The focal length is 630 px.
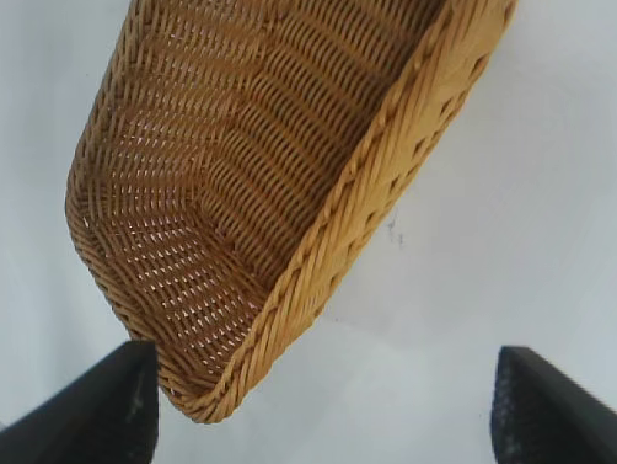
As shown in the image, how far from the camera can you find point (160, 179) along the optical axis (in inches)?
15.64

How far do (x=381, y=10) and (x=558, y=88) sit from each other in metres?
0.099

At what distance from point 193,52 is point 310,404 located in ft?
0.705

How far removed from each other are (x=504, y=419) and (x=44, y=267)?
0.541 meters

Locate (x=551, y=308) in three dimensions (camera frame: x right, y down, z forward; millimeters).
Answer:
(107, 34, 277)

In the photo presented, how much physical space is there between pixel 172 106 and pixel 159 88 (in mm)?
14

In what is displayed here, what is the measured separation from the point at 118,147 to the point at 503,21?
22.2 centimetres

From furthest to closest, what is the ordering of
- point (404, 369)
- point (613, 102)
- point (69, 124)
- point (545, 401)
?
1. point (69, 124)
2. point (404, 369)
3. point (613, 102)
4. point (545, 401)

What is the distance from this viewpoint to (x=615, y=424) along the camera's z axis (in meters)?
0.090

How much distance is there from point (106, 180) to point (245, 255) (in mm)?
93

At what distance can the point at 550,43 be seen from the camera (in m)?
0.268

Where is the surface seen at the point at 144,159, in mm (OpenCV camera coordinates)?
(-99, -44, 384)

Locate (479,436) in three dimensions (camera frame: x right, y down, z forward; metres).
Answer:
(0.083, 0.099, 0.307)

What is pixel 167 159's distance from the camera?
0.393 meters

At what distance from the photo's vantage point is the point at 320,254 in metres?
0.256

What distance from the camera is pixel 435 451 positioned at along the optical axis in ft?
1.061

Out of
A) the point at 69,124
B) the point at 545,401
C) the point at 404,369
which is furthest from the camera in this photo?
the point at 69,124

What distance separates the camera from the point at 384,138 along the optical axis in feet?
0.767

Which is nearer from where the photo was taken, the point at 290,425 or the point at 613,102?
the point at 613,102

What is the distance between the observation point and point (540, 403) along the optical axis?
9.9cm

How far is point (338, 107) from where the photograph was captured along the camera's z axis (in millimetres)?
341

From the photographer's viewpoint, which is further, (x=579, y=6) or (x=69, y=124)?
(x=69, y=124)

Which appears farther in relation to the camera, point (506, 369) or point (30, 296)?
point (30, 296)
